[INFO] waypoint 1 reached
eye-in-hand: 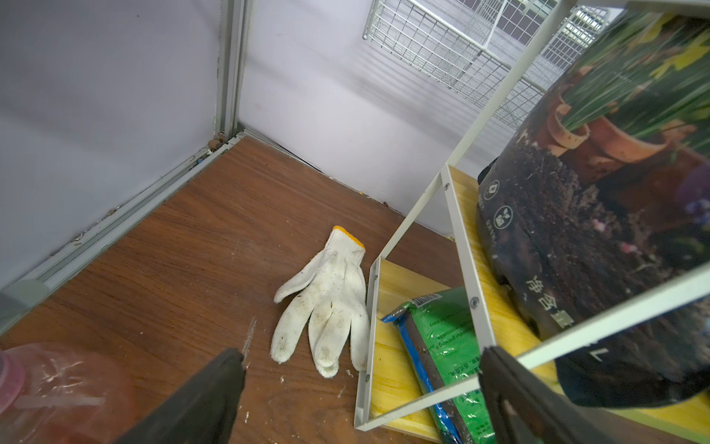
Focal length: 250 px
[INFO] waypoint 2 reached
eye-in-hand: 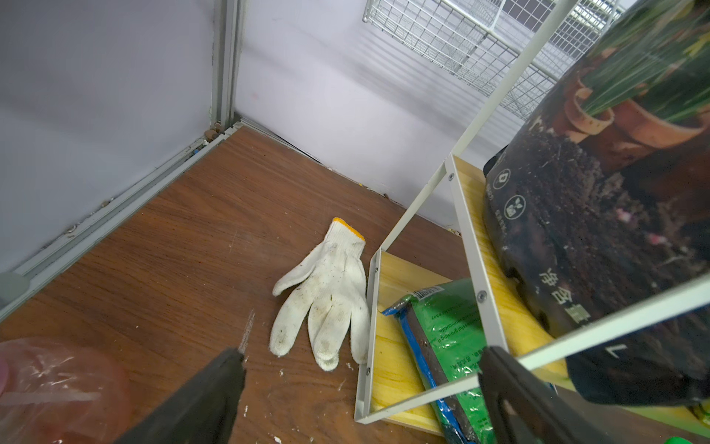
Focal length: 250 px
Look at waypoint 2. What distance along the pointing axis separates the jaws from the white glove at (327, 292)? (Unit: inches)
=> 7.2 inches.
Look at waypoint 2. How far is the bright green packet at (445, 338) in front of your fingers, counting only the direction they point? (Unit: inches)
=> 4.5 inches.
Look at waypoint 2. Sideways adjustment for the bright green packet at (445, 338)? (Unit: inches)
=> 3.5 inches right.
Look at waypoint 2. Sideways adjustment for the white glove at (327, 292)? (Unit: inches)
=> 1.5 inches left.
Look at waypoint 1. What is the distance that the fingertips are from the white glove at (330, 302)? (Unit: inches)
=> 9.3 inches.
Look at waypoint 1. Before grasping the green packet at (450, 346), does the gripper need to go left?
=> No.
